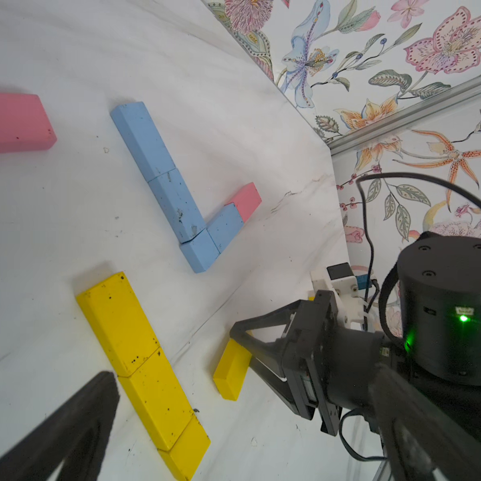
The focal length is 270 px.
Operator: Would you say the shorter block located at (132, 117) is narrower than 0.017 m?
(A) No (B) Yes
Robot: A
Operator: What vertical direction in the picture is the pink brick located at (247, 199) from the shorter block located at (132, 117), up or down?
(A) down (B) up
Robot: A
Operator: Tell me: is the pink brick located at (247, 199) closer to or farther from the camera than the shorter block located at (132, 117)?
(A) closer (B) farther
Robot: B
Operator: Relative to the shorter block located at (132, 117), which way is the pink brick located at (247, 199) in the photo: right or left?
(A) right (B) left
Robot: A
